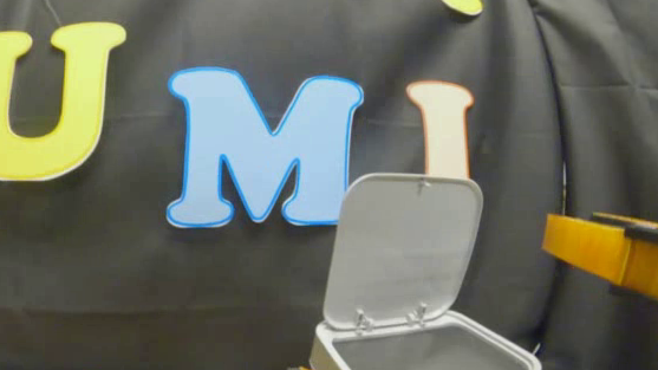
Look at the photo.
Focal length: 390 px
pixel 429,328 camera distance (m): 0.490
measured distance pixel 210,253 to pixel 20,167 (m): 0.425
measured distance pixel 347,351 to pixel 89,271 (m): 0.506
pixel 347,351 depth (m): 0.435
